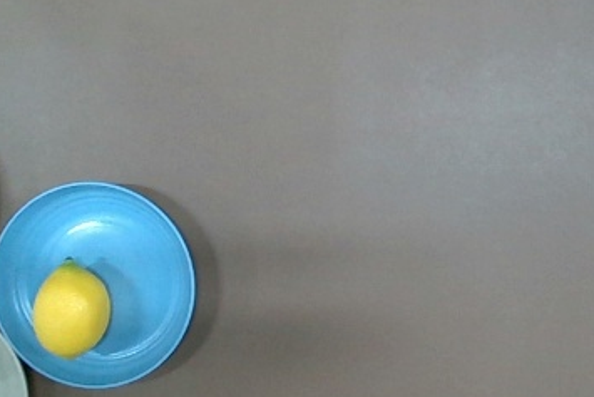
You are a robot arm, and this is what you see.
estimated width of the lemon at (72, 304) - 0.07 meters.
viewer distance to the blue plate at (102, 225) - 0.63 meters.
